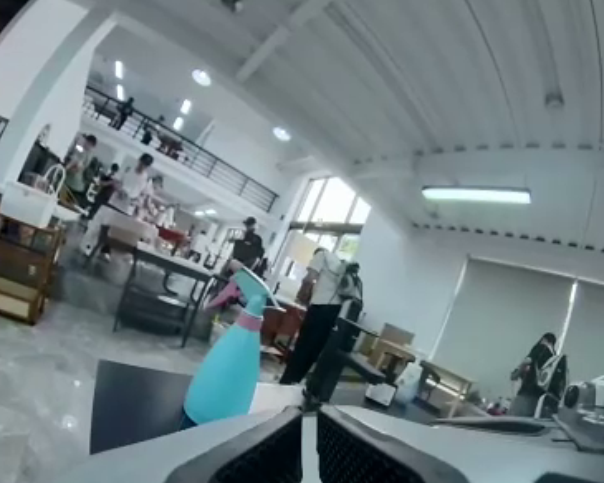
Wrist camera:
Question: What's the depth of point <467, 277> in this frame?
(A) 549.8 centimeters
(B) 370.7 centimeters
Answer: (B)

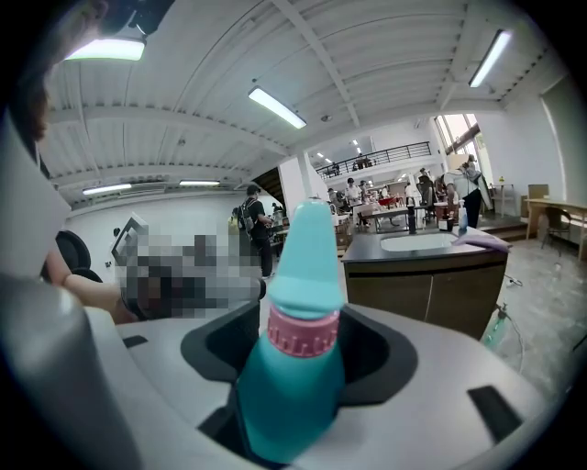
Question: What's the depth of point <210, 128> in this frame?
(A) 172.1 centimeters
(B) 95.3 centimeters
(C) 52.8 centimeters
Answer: (A)

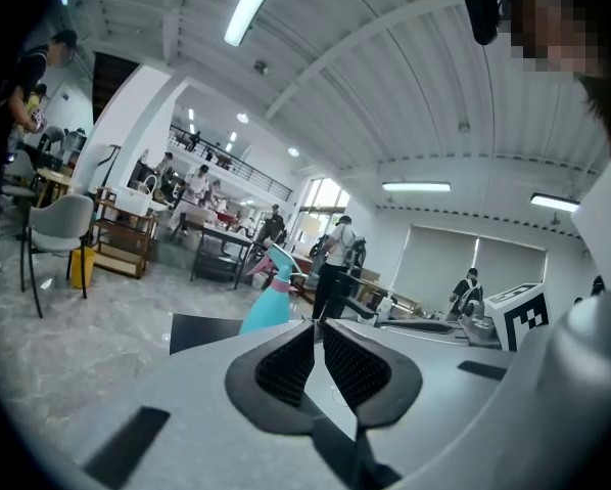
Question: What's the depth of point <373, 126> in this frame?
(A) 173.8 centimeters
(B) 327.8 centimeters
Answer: (A)

